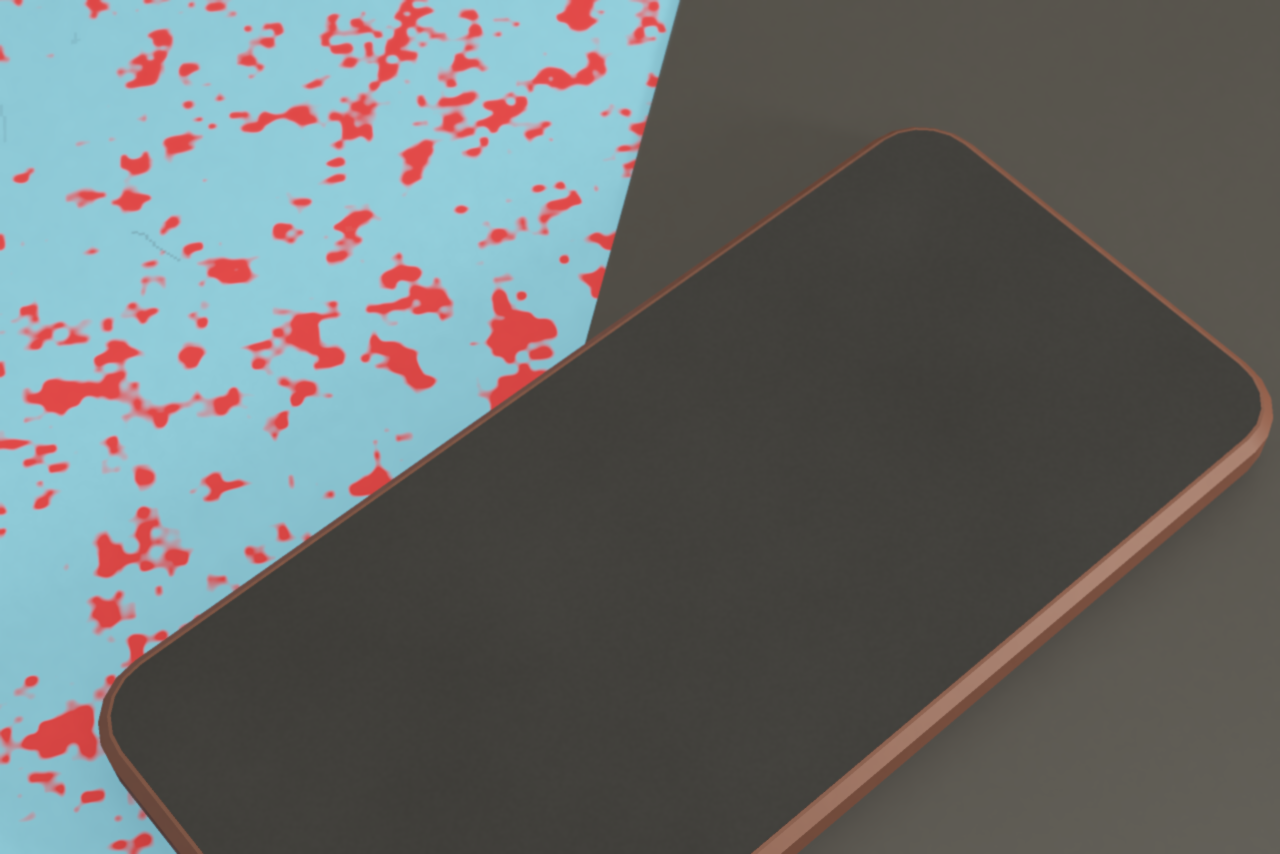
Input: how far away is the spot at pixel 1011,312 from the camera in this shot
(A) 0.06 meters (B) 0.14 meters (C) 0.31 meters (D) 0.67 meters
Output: (C)
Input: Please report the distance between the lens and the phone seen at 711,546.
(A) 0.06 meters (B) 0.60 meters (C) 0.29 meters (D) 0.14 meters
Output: (C)
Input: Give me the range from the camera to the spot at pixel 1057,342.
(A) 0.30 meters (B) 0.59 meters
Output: (A)
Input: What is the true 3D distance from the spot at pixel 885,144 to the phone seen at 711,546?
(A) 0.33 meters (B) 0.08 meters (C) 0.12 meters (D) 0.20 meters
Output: (B)
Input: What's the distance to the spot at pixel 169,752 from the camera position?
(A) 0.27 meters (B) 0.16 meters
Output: (A)
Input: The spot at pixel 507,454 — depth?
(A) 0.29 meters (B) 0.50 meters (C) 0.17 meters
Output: (A)
